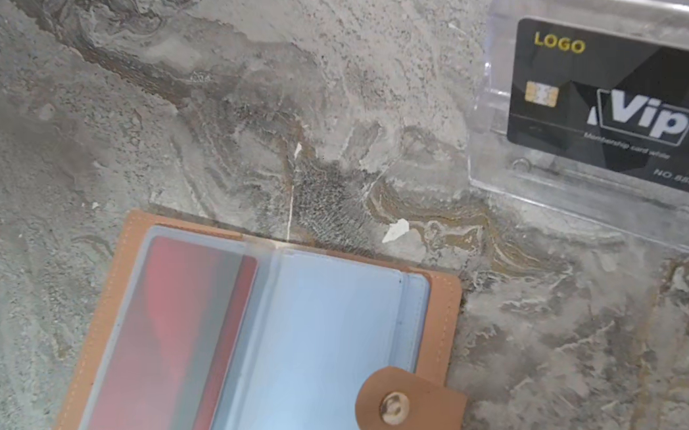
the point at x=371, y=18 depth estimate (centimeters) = 23
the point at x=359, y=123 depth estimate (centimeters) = 21
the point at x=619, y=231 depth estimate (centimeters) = 15
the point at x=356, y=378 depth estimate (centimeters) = 16
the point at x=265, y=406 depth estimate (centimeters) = 17
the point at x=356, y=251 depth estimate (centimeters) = 19
